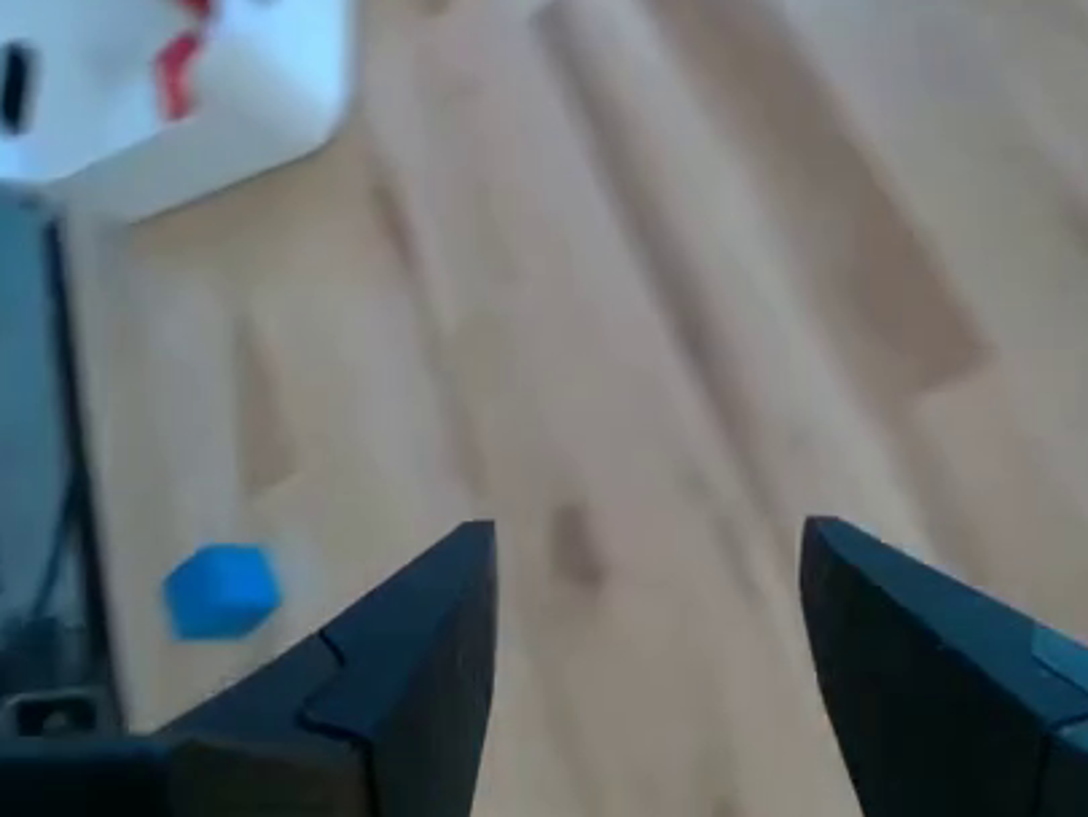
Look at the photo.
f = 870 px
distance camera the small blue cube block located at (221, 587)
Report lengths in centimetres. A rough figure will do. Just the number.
36

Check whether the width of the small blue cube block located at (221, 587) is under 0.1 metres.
yes

